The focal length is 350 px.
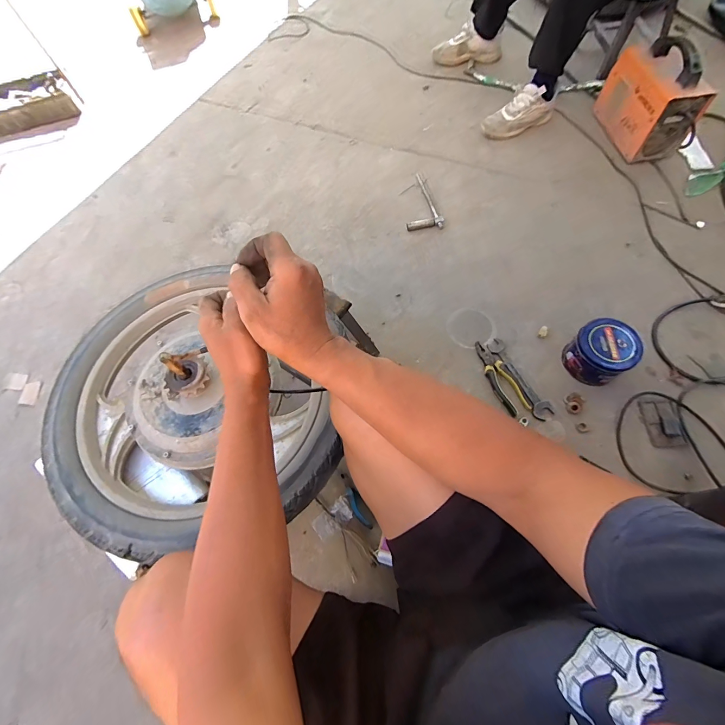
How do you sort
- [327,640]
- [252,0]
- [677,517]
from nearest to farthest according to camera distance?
[677,517] < [327,640] < [252,0]

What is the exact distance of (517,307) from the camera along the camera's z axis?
0.91 m

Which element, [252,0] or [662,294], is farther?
[252,0]

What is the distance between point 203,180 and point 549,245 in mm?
1068

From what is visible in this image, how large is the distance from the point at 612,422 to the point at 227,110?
155.1cm

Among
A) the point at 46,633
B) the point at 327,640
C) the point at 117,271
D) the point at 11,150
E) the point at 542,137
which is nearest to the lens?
the point at 327,640

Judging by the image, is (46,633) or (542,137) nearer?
(46,633)

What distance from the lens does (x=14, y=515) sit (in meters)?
0.74

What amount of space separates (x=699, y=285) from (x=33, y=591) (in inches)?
61.55

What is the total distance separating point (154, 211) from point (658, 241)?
4.663 feet

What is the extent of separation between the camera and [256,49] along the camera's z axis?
4.724 ft

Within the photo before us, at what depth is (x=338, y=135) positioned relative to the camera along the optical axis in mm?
1202

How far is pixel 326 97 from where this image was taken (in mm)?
1298

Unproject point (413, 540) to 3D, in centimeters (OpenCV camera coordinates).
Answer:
(5.9, 20.6, 41.0)

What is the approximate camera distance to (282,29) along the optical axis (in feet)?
4.80

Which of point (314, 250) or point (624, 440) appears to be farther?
point (314, 250)

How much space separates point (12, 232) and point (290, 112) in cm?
99.5

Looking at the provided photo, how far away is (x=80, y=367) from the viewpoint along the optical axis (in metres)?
0.53

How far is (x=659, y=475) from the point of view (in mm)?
681

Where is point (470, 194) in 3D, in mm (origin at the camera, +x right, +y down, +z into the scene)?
(323, -502, 1054)

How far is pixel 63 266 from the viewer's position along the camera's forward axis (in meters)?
1.02

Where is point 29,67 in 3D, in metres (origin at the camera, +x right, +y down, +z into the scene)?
(-1.212, -1.076, 1.288)

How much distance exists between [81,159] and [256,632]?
1651 millimetres
